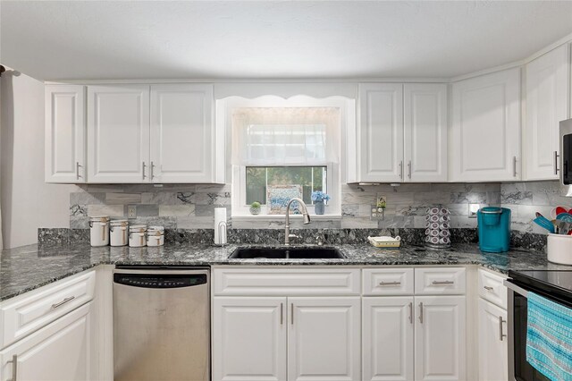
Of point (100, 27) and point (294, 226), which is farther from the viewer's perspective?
point (294, 226)

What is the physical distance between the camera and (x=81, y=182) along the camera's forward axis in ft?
7.72

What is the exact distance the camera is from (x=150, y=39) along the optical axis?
1766 millimetres

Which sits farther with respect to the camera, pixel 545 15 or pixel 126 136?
pixel 126 136

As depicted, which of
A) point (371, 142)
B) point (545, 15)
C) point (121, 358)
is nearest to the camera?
point (545, 15)

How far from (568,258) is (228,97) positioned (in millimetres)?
2391

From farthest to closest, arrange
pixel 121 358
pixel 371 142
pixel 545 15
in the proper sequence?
pixel 371 142, pixel 121 358, pixel 545 15

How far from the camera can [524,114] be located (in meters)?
2.04

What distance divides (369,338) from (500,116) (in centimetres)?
170

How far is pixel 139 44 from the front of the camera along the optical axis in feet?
5.97

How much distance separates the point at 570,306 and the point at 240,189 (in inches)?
88.1

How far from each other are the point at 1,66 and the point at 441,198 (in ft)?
12.4

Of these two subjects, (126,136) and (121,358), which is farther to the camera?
(126,136)

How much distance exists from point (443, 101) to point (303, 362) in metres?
2.06

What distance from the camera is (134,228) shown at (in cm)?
242

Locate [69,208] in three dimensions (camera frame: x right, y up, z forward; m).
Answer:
(-1.82, -0.15, 2.63)

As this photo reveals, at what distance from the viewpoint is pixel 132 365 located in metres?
1.94

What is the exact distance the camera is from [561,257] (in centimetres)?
181

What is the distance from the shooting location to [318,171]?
2826 millimetres

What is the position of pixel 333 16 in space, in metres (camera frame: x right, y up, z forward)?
(0.23, 0.84, 1.52)

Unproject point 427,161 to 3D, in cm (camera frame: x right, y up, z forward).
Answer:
(105, 22, 234)

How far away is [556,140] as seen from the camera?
1790mm

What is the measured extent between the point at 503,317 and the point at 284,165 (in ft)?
5.97
